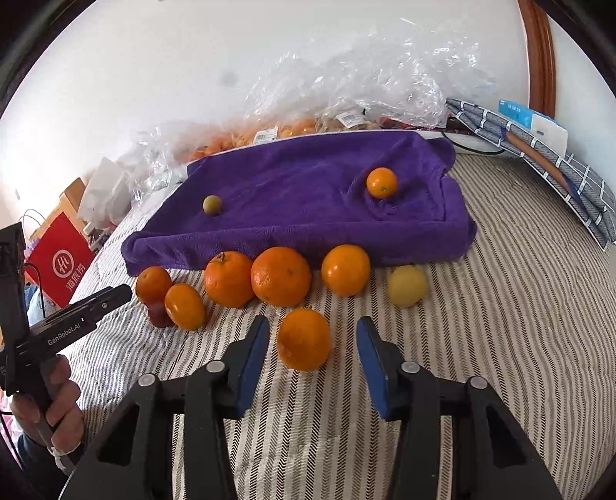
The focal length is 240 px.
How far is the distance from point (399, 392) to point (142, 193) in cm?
45.0

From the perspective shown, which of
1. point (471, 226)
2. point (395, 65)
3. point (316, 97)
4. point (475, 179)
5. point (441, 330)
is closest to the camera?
point (441, 330)

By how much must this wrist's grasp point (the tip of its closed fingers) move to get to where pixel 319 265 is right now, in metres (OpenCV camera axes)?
(0.004, -0.033, 0.048)

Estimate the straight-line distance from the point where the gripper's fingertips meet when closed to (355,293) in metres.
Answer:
0.040

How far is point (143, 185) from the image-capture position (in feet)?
1.092

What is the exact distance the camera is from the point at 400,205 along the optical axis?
0.678ft

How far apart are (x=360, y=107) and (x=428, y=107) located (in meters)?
0.116

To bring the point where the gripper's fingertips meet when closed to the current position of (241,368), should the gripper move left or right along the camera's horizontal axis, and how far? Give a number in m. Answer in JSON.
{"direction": "left", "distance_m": 0.027}

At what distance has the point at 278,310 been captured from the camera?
0.168 metres

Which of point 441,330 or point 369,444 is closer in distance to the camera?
point 369,444

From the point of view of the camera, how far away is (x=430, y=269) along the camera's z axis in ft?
0.539

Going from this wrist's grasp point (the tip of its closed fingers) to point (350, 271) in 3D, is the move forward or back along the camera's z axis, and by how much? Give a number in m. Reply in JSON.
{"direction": "forward", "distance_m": 0.019}

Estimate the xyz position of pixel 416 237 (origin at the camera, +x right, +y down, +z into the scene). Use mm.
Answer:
(70, -16, 149)

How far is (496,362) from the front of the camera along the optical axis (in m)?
0.104

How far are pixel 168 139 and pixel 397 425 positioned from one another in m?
0.489

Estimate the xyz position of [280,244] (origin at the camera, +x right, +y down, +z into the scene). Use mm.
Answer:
(-23, -12, 170)

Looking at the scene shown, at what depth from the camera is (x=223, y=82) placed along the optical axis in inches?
14.93

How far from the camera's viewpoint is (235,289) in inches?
6.24

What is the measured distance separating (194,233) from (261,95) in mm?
361

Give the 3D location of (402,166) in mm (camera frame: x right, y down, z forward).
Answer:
(106, -111, 248)

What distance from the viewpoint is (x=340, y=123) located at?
33.7 centimetres

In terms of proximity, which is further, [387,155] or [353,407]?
[387,155]

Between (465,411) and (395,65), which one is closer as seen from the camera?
(465,411)

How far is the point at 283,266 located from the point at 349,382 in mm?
83

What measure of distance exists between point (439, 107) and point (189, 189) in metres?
0.376

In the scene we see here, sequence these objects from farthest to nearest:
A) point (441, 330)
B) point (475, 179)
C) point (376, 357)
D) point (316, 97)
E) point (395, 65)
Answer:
point (316, 97) → point (395, 65) → point (475, 179) → point (441, 330) → point (376, 357)

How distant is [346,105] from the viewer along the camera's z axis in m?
0.330
